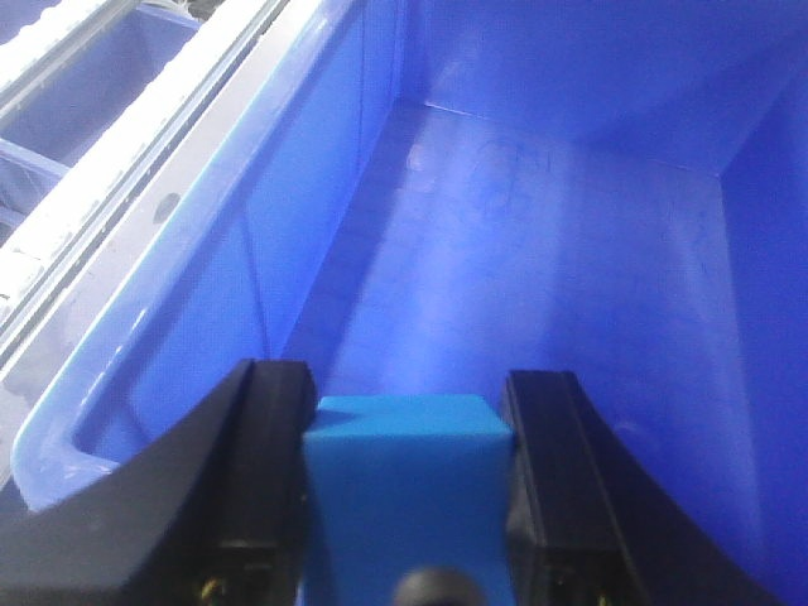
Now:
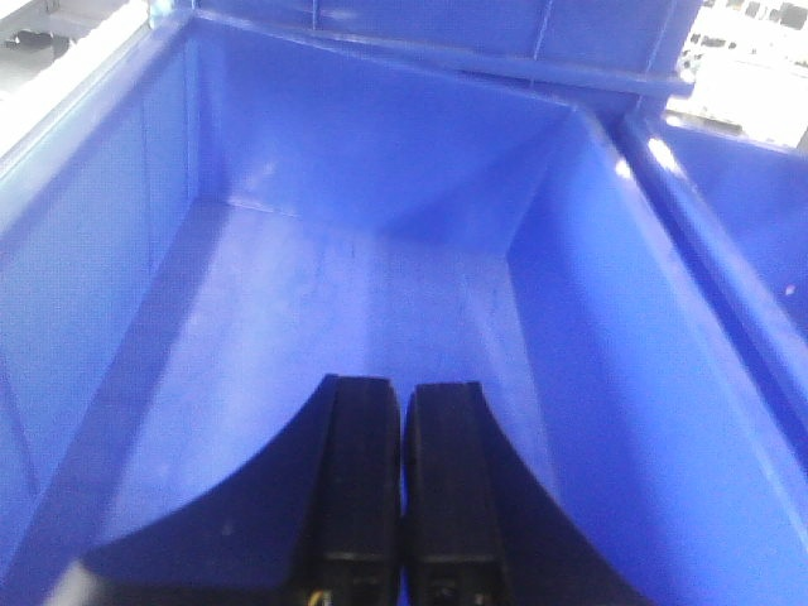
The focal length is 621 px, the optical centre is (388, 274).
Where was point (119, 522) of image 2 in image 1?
hidden
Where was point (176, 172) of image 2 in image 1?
[383, 76]
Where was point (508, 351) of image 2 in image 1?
[712, 283]
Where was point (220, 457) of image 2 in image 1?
[417, 357]
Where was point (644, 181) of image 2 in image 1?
out of view
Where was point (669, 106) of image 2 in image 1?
out of view
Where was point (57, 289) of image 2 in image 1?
[293, 199]
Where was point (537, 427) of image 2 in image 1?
[736, 367]
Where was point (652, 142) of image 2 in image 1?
out of view
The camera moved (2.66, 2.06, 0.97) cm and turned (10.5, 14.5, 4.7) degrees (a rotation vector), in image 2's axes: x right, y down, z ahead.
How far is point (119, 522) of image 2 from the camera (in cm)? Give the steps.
In image 1: hidden, so can't triangulate
Estimated depth ≈ 34.0 cm
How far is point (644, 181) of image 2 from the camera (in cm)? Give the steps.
In image 1: out of view, so can't triangulate
Estimated depth ≈ 47.8 cm
